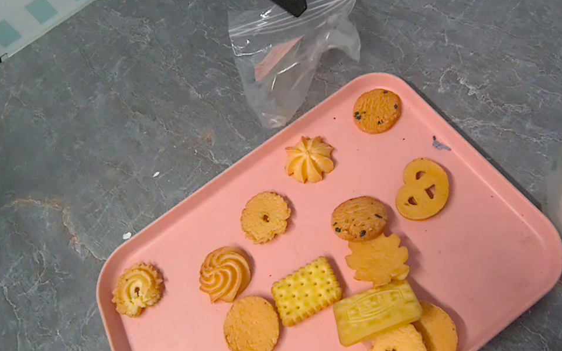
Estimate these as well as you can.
Okay, pixel 337,192 versus pixel 227,106: which one's closer to the camera?
pixel 337,192
Straight-line distance, pixel 332,158 to pixel 155,275, in inches? Round it. Just the number.
7
Let me check the distance from pixel 227,106 to pixel 337,192. Report lengths in inches. Round it. Just the number.
6
